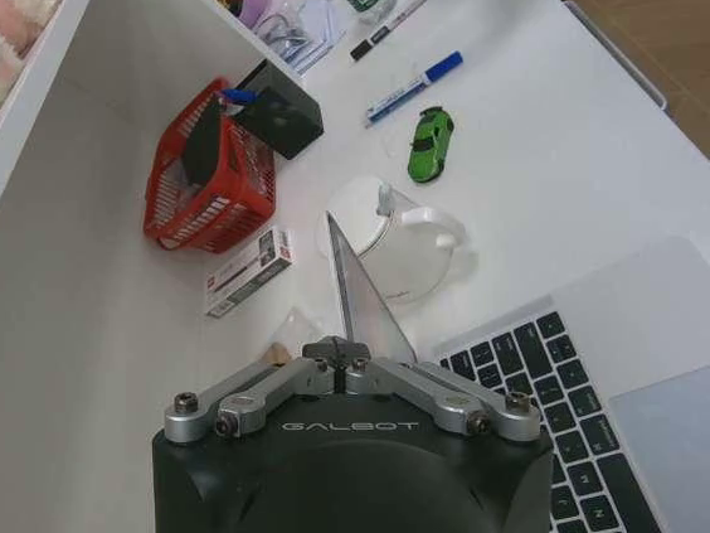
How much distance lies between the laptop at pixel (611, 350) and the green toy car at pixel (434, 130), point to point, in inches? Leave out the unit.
11
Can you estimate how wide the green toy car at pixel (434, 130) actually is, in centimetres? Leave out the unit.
4
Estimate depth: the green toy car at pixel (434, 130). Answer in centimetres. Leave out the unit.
51
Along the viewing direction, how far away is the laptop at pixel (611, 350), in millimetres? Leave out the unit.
322
